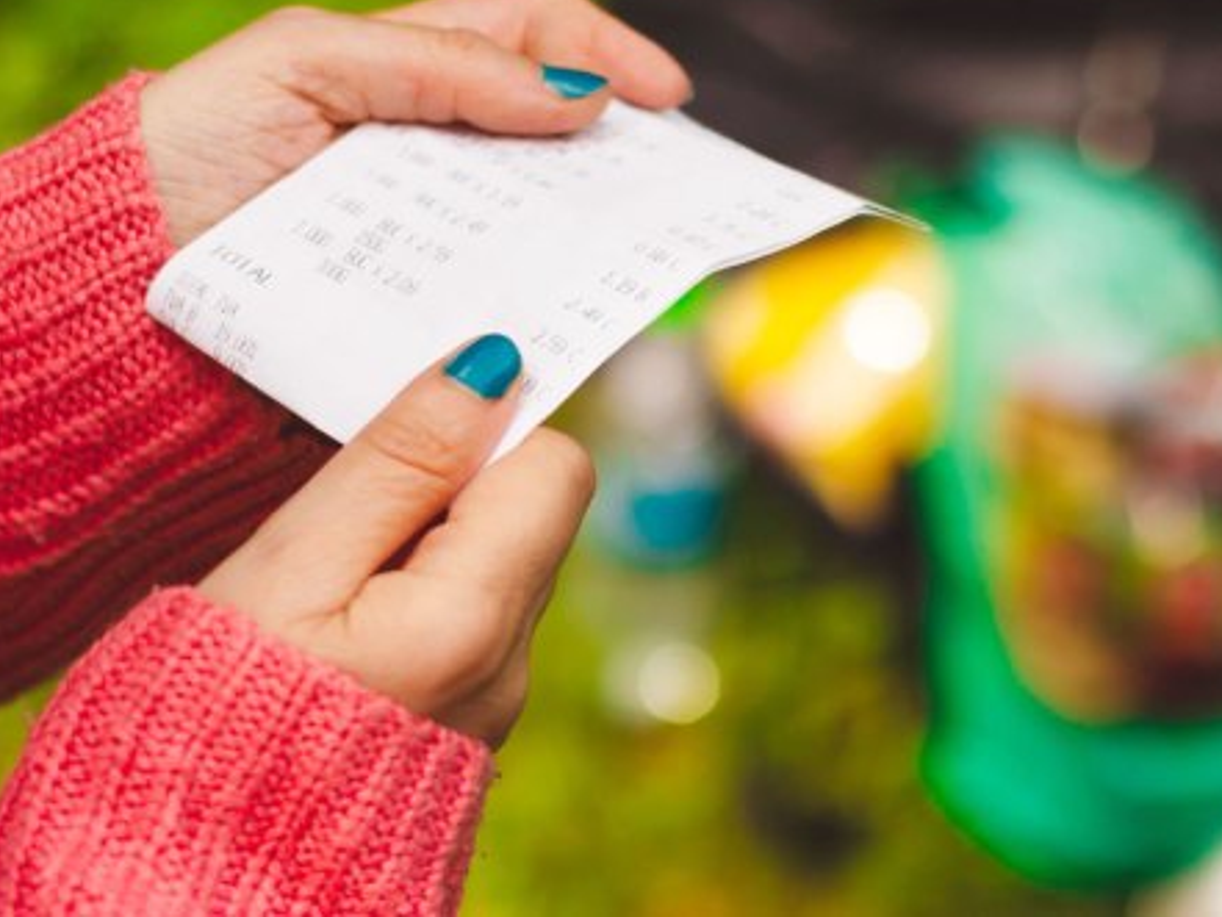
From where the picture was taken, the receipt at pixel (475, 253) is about 0.548 metres away.
